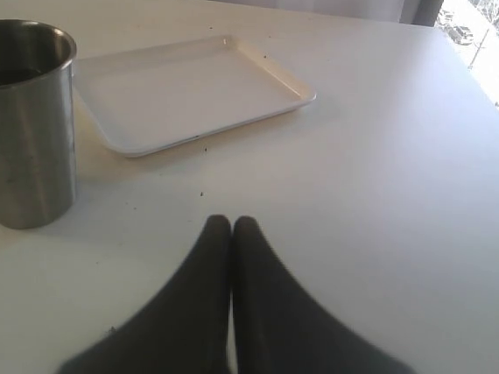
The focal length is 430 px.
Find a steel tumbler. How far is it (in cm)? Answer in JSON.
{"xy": [14, 121], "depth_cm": 24.3}
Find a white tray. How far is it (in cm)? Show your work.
Pixel: (189, 90)
Opposite edges: (89, 111), (291, 75)
Size in the image = √((291 − 89)² + (111 − 75)²) = 205 px
True size ≈ 23.3 cm
Distance = focal length × true size / size in the image = 430 × 23.3 / 205 = 48.9 cm
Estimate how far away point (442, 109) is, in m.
0.498
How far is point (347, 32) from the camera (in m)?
0.667
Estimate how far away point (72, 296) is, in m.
0.268
